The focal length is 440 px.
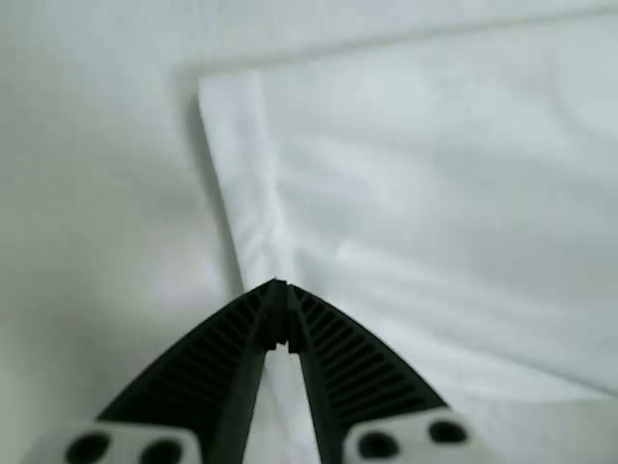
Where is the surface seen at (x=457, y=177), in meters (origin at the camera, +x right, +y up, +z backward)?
(0.055, 0.017, -0.152)

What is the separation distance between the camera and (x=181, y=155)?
150 mm

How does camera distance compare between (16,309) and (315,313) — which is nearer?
(315,313)

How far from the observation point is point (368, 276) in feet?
0.54

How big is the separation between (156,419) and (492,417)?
0.16m

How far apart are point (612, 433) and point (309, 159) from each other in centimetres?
17.6

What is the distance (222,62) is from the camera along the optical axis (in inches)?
5.65

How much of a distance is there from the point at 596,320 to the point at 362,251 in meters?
0.09

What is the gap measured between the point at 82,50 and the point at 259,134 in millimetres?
61

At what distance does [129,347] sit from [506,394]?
0.505 feet

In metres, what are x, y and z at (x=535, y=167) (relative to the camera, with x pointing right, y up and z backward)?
(0.080, 0.020, -0.149)

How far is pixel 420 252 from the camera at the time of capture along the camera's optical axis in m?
0.16

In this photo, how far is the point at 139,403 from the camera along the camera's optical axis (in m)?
0.09

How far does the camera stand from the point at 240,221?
158mm

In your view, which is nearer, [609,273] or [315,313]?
[315,313]

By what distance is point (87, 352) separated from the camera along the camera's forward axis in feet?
0.56

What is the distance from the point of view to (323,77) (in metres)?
0.15

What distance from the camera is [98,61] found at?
0.14 m

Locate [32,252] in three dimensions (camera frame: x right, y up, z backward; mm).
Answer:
(-94, -9, -156)

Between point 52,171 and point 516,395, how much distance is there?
7.77 inches

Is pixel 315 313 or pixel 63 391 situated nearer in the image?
pixel 315 313
